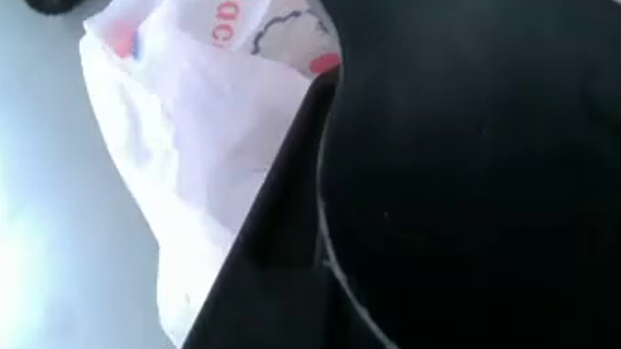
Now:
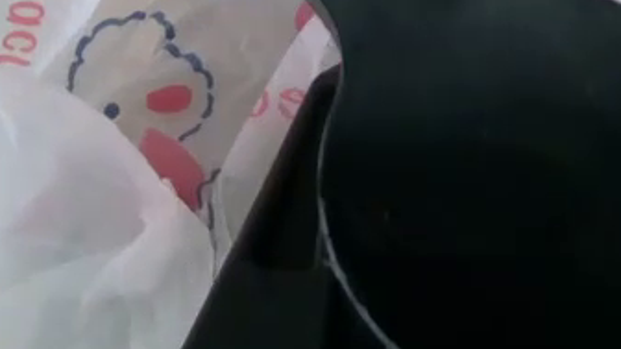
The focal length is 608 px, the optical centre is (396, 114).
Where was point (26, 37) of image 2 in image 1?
[227, 29]
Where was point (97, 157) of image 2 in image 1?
[290, 92]
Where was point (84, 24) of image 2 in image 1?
[259, 22]
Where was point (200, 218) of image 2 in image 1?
hidden
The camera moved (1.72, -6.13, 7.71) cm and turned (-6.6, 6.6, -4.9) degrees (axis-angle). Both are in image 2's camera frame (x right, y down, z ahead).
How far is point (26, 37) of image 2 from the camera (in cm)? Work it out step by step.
In image 1: (227, 29)
Lens distortion: small
Corrected for the turn = (227, 29) rotated by (6.6, -6.6, 4.9) degrees = (155, -67)
Shift in x = 155 - 26 = 129 px
Pixels from centre = 155 - 396 = -241 px
Depth = (focal length × move right - pixels from centre × move ahead) / shift = (608 × 1.72 - (-241) × 7.71) / 129 = (1045.76 - (-1858.11)) / 129 = 2903.87 / 129 = 22.5 cm
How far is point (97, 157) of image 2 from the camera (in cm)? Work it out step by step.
In image 1: (290, 92)
Lens distortion: small
Corrected for the turn = (290, 92) rotated by (6.6, -6.6, 4.9) degrees = (220, 7)
Shift in y = 7 - 157 = -150 px
Pixels from centre = 7 - 114 = -107 px
Depth = (focal length × move down - pixels from centre × move ahead) / shift = (608 × (-6.13) - (-107) × 7.71) / (-150) = (-3727.04 - (-824.97)) / (-150) = -2902.07 / (-150) = 19.3 cm
